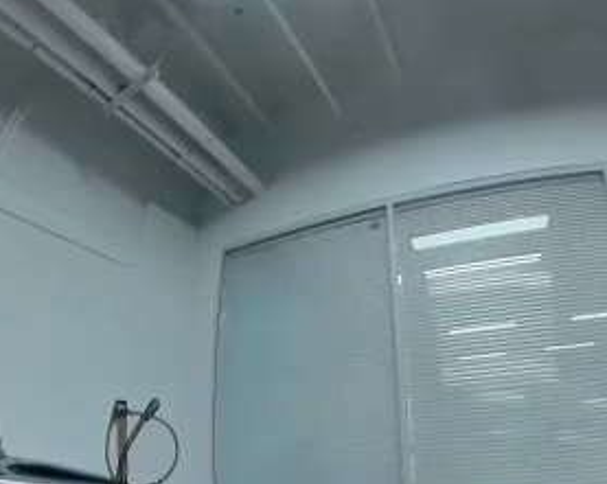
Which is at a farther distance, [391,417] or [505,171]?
[505,171]

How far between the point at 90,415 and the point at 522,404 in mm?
1876

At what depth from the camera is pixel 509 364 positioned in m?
1.050

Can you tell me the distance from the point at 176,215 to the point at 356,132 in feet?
4.093

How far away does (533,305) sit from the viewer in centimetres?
111.3

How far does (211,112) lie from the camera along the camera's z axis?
2.588 meters

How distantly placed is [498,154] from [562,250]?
0.604 metres

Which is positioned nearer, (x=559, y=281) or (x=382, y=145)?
(x=559, y=281)

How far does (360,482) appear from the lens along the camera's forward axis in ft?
3.634

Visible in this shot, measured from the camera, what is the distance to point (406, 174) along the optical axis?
173.8 centimetres

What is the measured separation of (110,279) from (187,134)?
0.871 m

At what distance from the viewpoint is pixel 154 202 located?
85.46 inches

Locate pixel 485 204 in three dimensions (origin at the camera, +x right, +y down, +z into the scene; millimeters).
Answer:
(820, -215, 1438)

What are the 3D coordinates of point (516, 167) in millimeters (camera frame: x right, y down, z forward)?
(981, -420, 1448)

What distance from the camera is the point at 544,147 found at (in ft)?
4.689

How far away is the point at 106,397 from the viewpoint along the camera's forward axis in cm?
140.2

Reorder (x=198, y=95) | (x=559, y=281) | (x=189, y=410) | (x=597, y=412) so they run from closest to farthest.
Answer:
1. (x=597, y=412)
2. (x=559, y=281)
3. (x=189, y=410)
4. (x=198, y=95)

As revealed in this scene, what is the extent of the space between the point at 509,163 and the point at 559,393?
3.636 feet

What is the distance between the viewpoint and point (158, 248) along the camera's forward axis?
2.056 meters

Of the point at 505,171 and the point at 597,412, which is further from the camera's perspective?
the point at 505,171

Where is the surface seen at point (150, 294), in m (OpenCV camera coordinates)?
(-0.878, 0.257, 1.870)

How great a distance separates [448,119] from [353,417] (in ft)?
5.430

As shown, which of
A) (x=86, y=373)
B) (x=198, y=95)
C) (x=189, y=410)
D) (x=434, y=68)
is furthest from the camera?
(x=198, y=95)
